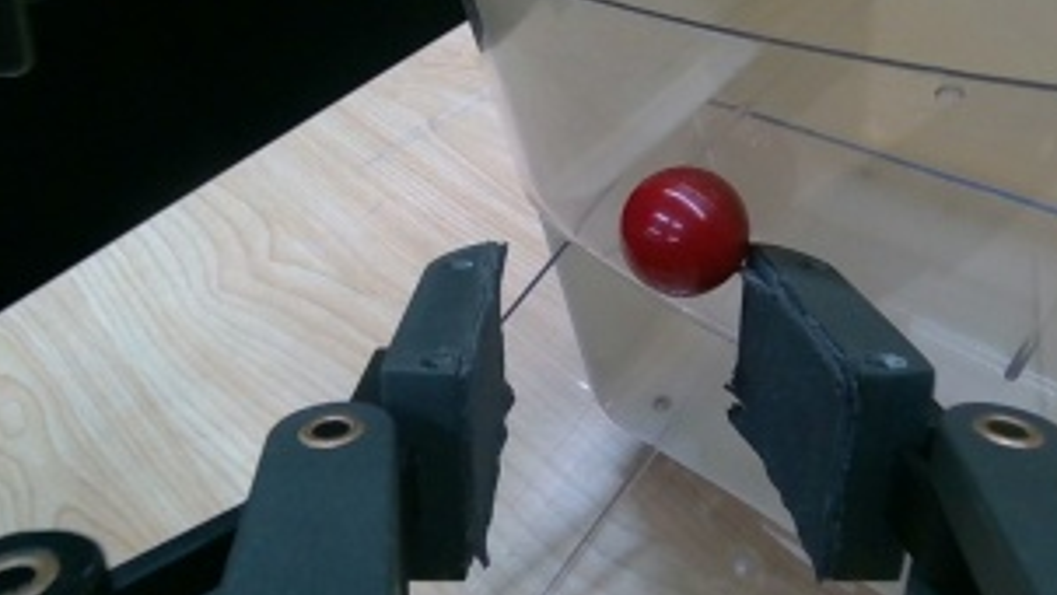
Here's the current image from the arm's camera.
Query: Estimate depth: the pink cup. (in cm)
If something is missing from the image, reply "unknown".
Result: unknown
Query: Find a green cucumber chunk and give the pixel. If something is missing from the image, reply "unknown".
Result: unknown
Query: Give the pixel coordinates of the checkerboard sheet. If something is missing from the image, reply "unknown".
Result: unknown
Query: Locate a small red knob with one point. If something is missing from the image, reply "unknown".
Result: (687, 229)
